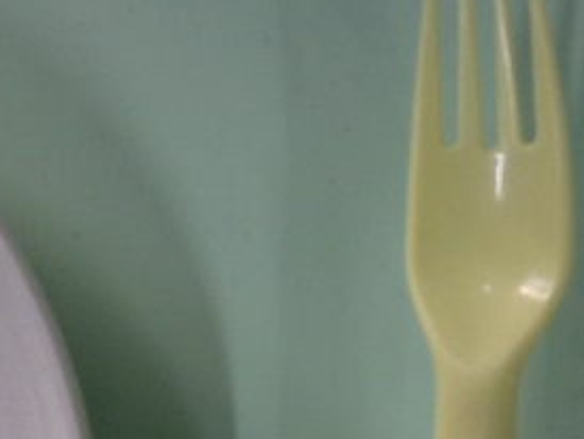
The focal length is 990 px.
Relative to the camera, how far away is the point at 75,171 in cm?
19.0

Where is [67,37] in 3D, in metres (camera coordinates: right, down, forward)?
(-0.041, -0.033, 0.191)

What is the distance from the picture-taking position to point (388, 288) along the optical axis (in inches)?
6.94

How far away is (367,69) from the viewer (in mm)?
179

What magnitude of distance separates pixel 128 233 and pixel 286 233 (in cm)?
3.0

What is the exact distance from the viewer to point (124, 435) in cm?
18.7

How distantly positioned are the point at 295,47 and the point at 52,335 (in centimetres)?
6.6

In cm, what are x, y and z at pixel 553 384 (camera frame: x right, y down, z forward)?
(4.6, 2.9, 16.9)

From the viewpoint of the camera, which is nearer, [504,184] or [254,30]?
[504,184]

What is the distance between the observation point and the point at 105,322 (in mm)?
188

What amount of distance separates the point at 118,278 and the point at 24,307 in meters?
0.019

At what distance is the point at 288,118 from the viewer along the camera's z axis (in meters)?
0.182

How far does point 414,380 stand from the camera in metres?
0.175

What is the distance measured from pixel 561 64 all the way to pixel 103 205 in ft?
0.284

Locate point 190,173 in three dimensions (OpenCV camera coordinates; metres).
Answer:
(-0.018, -0.008, 0.185)

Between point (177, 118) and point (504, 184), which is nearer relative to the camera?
point (504, 184)

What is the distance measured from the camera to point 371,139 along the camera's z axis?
7.02 inches

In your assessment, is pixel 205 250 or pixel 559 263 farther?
pixel 205 250

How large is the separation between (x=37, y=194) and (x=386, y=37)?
7.1 centimetres

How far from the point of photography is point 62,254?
19.0cm

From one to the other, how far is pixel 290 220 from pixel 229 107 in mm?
23
